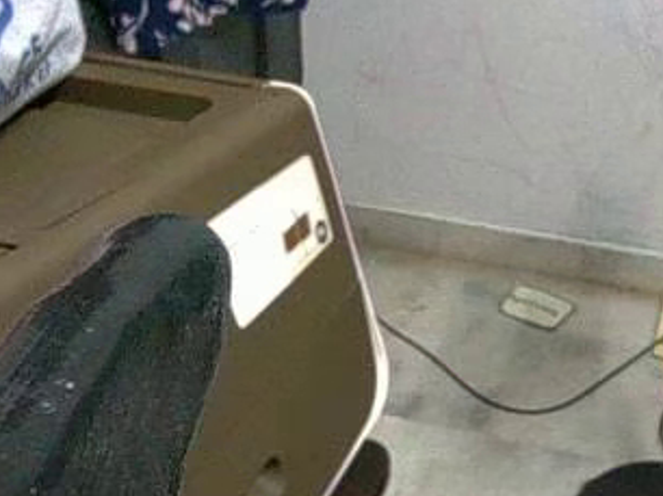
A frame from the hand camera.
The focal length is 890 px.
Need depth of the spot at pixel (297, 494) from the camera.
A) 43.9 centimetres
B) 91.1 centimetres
A
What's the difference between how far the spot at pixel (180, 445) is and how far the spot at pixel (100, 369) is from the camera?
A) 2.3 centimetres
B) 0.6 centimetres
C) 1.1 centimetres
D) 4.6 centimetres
A
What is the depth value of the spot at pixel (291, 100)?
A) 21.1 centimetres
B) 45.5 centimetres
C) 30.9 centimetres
B
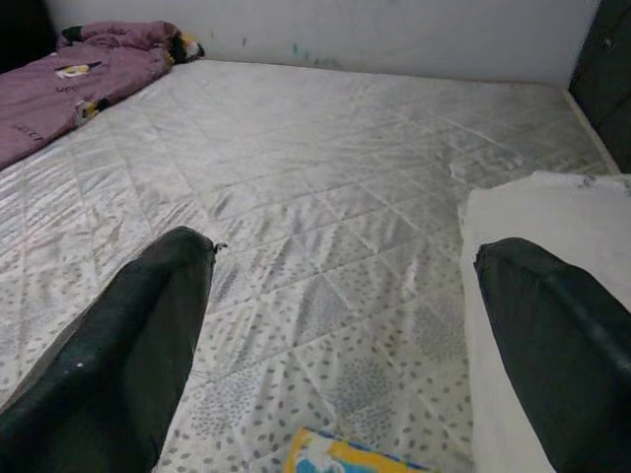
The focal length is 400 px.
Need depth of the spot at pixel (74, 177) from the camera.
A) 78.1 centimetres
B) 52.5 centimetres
A
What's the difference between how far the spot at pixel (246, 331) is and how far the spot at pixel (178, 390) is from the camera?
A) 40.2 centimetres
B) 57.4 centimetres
A
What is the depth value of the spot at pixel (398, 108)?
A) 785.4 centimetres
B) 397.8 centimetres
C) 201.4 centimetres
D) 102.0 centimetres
D
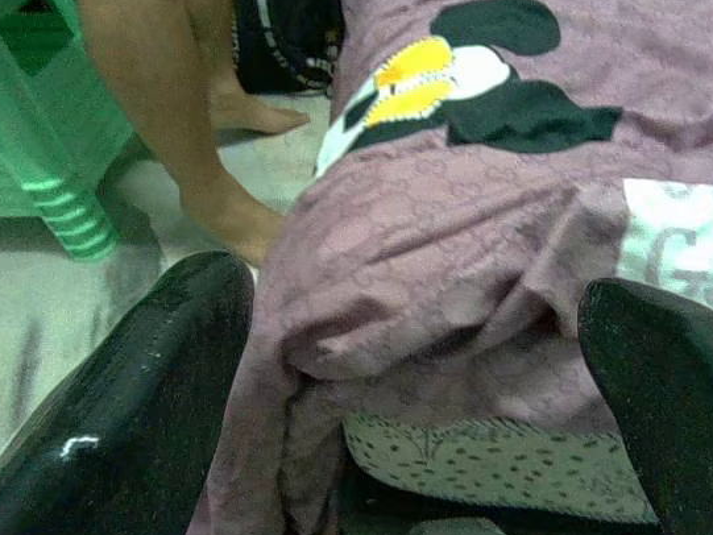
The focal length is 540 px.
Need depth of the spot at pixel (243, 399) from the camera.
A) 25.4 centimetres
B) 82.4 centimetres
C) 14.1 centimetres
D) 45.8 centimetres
A
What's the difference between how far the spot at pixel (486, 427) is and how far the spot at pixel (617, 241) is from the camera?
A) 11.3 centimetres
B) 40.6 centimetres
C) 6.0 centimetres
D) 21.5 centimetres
A
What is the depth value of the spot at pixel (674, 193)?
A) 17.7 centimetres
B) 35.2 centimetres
A
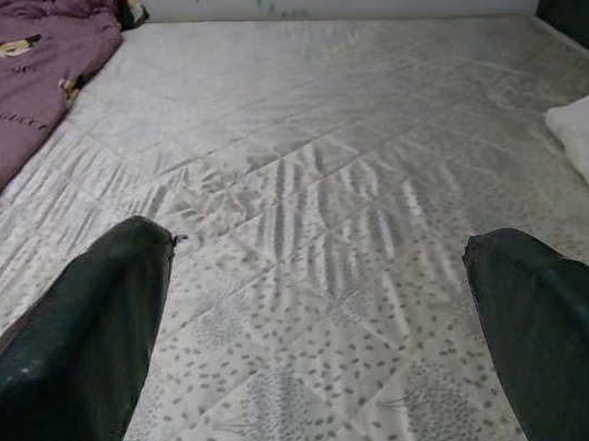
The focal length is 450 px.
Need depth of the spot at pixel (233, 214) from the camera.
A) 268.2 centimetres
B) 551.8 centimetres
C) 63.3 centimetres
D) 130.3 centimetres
C
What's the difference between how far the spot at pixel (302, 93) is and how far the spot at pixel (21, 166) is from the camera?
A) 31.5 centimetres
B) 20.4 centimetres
B
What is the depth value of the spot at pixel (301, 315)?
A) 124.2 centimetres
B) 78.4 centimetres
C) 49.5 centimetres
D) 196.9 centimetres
C
